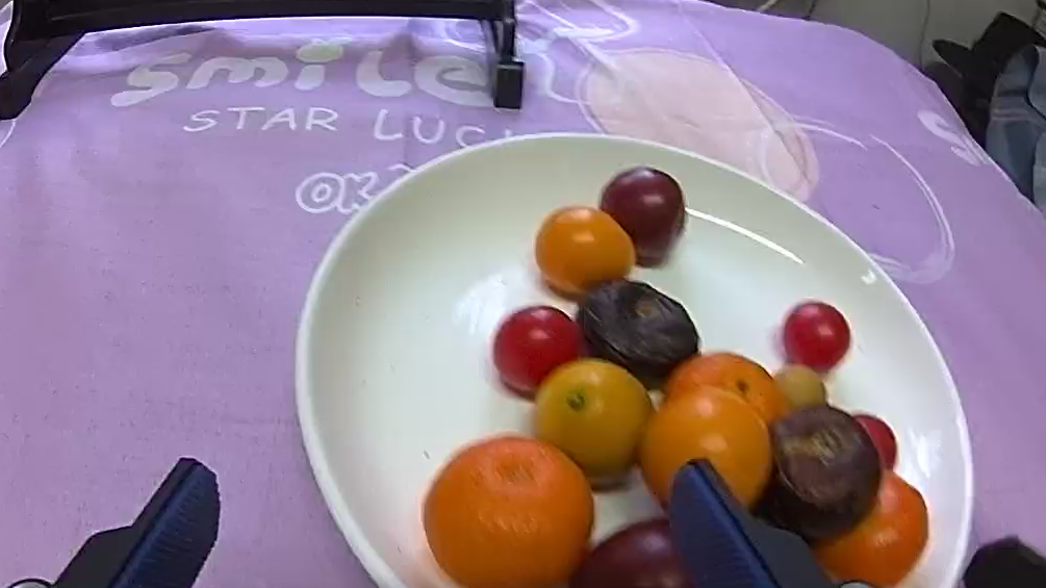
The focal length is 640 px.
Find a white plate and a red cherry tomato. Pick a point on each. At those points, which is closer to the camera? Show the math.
White plate: at (413, 287), depth: about 24.2 cm
Red cherry tomato: at (535, 339), depth: about 20.8 cm
Compare the depths: 20.8 < 24.2
Answer: red cherry tomato
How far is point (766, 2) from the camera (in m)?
0.95
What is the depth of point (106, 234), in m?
0.27
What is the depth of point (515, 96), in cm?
37.3
